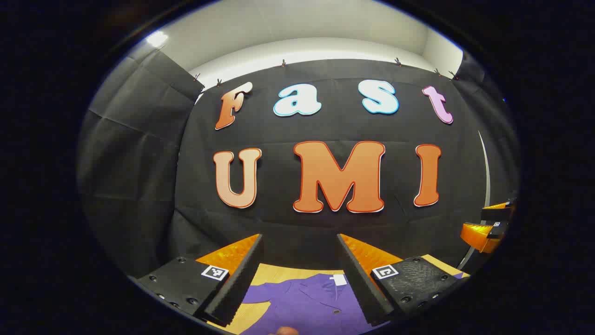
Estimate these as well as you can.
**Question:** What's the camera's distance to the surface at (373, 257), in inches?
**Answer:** Around 3.5 inches.

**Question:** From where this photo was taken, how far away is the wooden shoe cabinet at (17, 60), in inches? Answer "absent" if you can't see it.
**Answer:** absent

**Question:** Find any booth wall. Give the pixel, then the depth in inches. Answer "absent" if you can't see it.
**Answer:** (326, 233), 23.8 inches

